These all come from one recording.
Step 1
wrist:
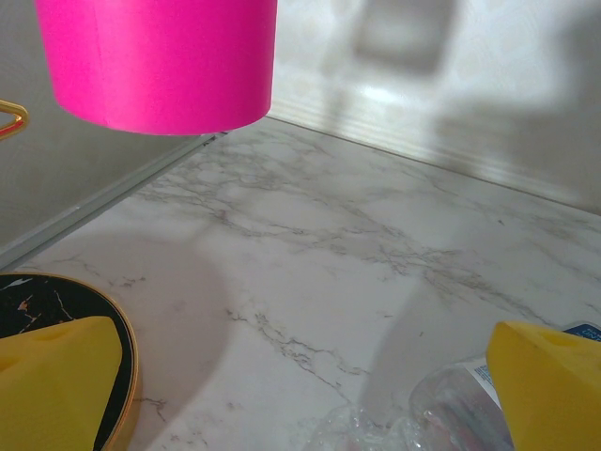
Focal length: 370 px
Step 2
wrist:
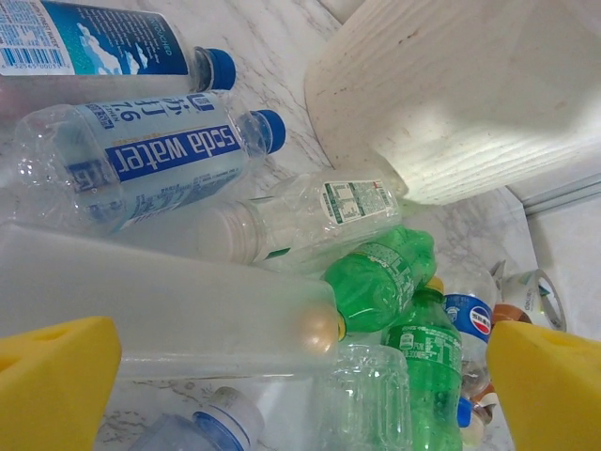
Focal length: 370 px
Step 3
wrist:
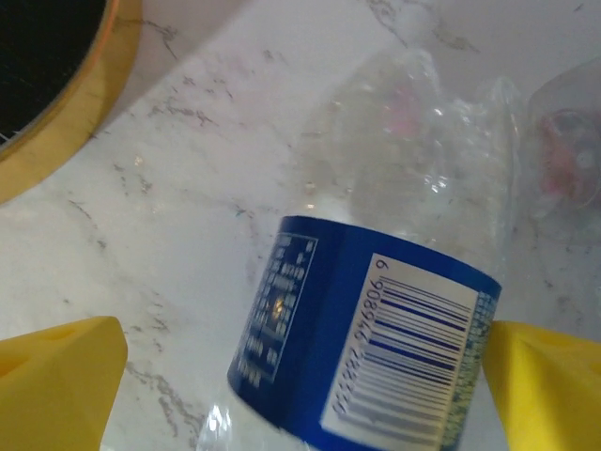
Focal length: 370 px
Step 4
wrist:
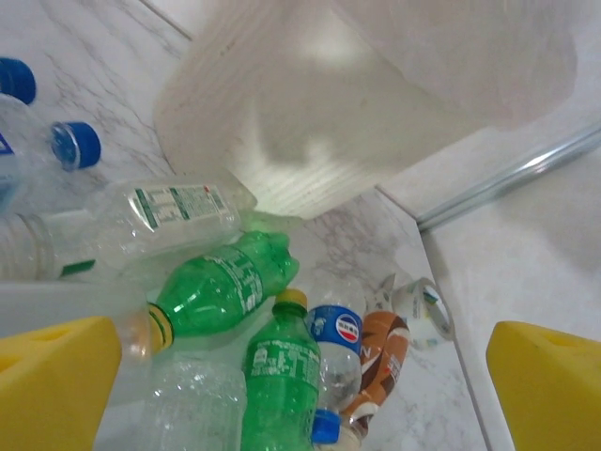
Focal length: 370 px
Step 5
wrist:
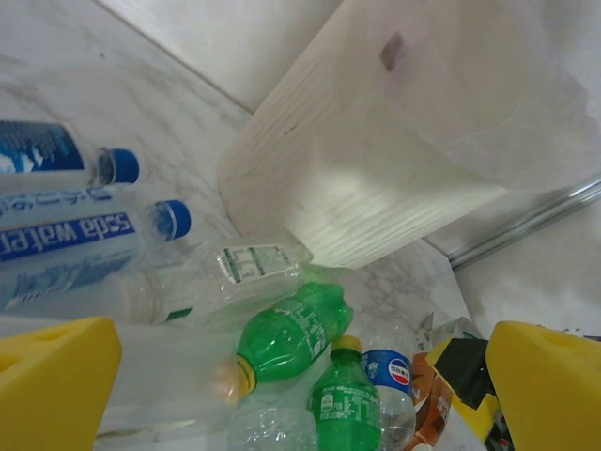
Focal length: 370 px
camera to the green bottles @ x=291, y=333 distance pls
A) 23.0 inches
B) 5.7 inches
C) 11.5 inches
C) 11.5 inches
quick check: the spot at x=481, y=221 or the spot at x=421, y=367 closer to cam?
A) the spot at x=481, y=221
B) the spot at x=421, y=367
B) the spot at x=421, y=367
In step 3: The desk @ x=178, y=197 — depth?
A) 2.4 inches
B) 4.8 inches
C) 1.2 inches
B) 4.8 inches
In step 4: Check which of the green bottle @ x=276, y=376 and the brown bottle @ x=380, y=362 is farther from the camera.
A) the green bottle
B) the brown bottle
B) the brown bottle
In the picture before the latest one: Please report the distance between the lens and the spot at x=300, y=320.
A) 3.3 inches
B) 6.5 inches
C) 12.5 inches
C) 12.5 inches
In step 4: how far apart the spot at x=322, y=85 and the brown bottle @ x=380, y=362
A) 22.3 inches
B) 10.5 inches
B) 10.5 inches
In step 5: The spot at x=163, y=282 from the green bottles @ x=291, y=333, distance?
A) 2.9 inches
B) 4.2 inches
B) 4.2 inches
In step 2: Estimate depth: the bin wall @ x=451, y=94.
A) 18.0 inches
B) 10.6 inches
B) 10.6 inches
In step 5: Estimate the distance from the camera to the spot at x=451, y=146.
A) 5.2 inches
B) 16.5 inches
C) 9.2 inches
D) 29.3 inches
C) 9.2 inches
